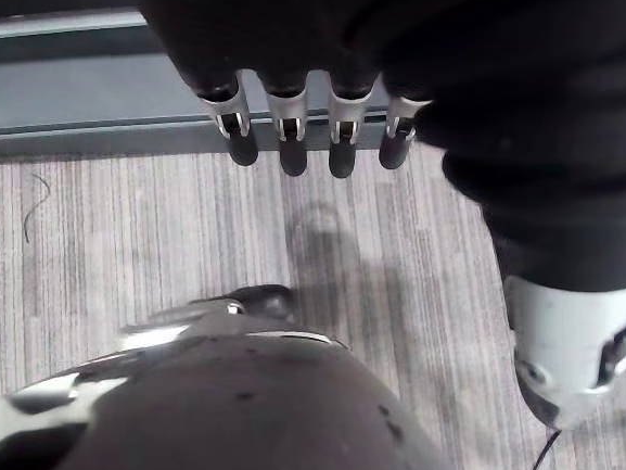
From the camera's viewpoint, the farther of the surface at [90, 119] and the surface at [424, 216] is the surface at [424, 216].
Of the carpeted floor at [135, 227] and the surface at [444, 147], the one with the larger depth is the carpeted floor at [135, 227].
The range from the camera to the surface at [449, 231] is 0.631 m.
Comparing the surface at [358, 104] with the surface at [417, 204], the nearer to the camera is the surface at [358, 104].
